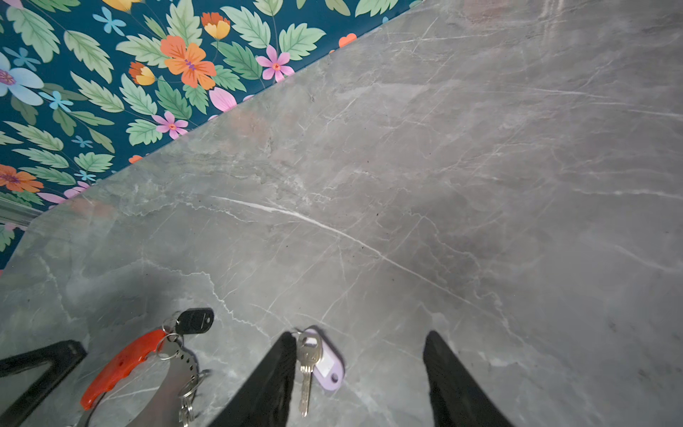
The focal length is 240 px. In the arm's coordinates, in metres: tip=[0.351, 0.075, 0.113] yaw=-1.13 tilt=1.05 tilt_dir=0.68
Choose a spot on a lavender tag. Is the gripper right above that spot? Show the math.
Lavender tag: pixel (329, 367)
Going straight down, the gripper lands at: (409, 348)
Error right in the image ≈ -0.063 m
Error up in the image ≈ -0.011 m
Image right, in the arm's axes = (cos(yaw), sin(yaw)) = (cos(-1.13), sin(-1.13)) = (0.427, -0.904)
Image up, in the arm's axes = (-sin(yaw), cos(yaw)) = (0.904, 0.427)
Move = error right × image right + error up × image up = -0.063 × (0.427, -0.904) + (-0.011) × (0.904, 0.427) = (-0.037, 0.052) m
Target = tip + move = (0.351, 0.075) + (-0.037, 0.052) = (0.314, 0.127) m
Length of the move = √((-0.037)² + 0.052²) = 0.064 m
Lined up (within 0.02 m)? 0.064 ≥ 0.02, so no
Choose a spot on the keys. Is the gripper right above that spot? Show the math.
Keys: pixel (307, 360)
Going straight down, the gripper lands at: (409, 348)
Error right in the image ≈ -0.083 m
Error up in the image ≈ -0.007 m
Image right, in the arm's axes = (cos(yaw), sin(yaw)) = (cos(-1.13), sin(-1.13)) = (0.427, -0.904)
Image up, in the arm's axes = (-sin(yaw), cos(yaw)) = (0.904, 0.427)
Move = error right × image right + error up × image up = -0.083 × (0.427, -0.904) + (-0.007) × (0.904, 0.427) = (-0.042, 0.072) m
Target = tip + move = (0.351, 0.075) + (-0.042, 0.072) = (0.309, 0.147) m
Length of the move = √((-0.042)² + 0.072²) = 0.083 m
Lined up (within 0.02 m)? 0.083 ≥ 0.02, so no
